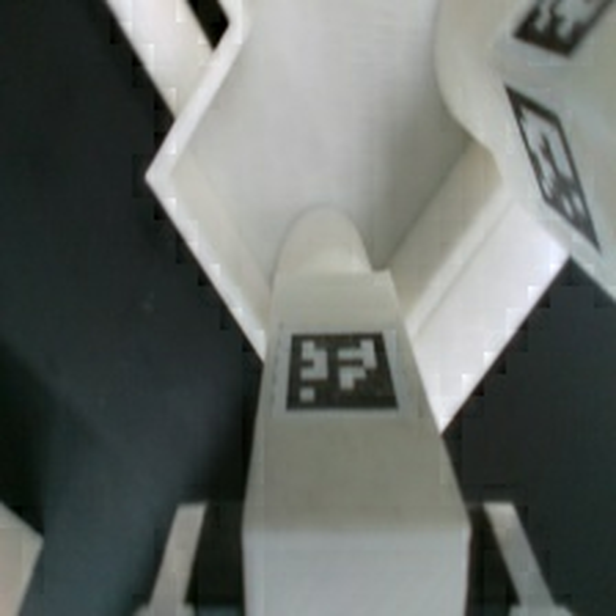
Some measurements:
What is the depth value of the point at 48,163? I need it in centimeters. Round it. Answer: 14 cm from the camera.
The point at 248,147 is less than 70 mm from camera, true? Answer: Nope
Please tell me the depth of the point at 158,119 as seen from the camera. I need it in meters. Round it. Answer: It's roughly 0.14 m from the lens.
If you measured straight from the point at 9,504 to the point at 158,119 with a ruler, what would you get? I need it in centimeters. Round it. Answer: Looks like 10 cm.
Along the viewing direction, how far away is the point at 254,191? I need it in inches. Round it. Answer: Somewhere near 6 in.
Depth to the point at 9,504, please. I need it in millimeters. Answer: I'd say 164 mm.
